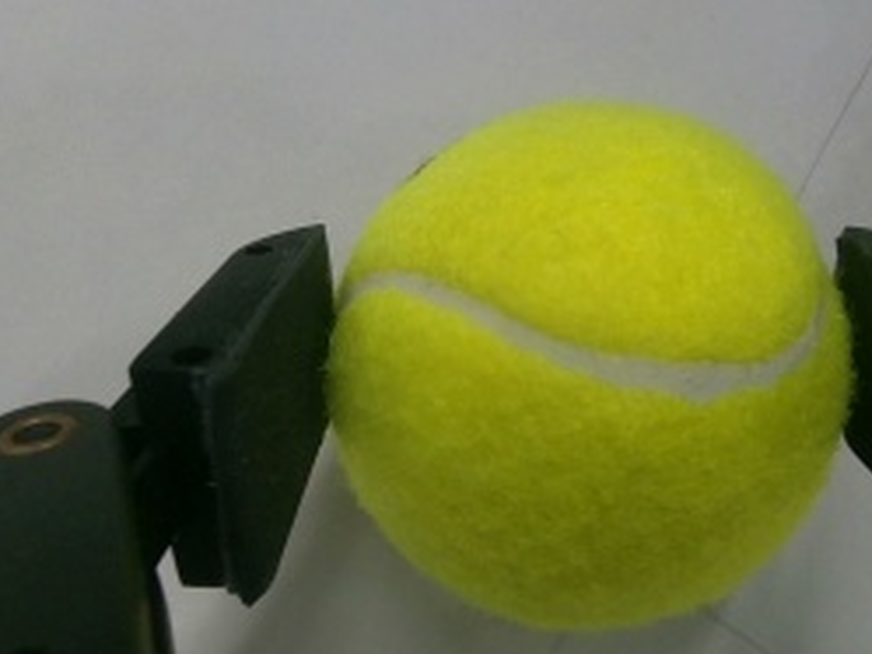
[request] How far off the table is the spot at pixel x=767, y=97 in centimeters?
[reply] Relative to the table, the height of the spot at pixel x=767, y=97 is 0.0 cm.
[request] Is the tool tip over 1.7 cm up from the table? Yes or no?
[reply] yes
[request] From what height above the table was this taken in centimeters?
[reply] The lens's height over the table is 12.5 cm.
